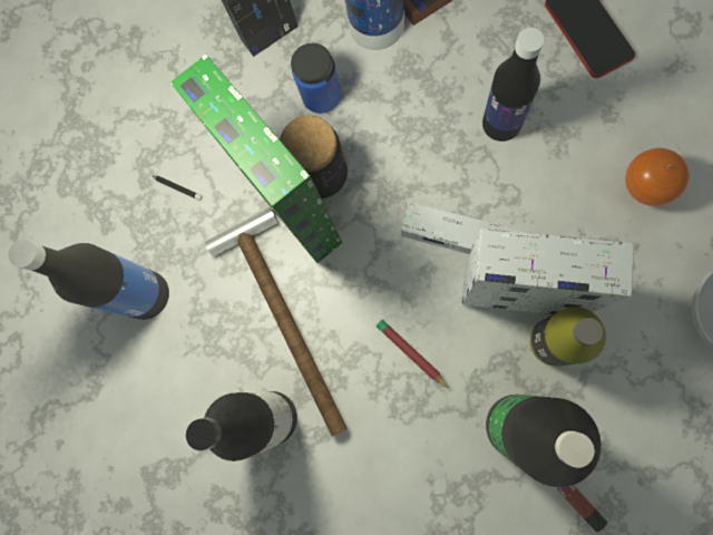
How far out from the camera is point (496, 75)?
79.6cm

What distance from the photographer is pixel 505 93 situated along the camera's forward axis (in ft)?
2.595

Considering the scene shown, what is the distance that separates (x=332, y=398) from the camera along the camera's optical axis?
0.865 m

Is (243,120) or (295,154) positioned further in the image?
(295,154)

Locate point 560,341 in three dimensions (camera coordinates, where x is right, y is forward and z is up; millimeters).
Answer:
(244, 733, -88)

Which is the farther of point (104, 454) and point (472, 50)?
point (472, 50)

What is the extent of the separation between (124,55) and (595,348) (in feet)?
2.793

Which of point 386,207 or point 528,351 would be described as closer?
point 528,351

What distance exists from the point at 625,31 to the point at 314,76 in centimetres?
48.9

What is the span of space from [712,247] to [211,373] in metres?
0.742

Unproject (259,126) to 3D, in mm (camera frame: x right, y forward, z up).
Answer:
(-102, 641, 147)

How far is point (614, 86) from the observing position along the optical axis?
92.9 centimetres

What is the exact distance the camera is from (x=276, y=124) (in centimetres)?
96.7

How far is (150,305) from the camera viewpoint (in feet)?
2.893

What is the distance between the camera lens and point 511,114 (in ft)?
2.738

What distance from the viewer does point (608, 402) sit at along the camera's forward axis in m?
0.845

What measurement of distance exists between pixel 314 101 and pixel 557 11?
404 mm
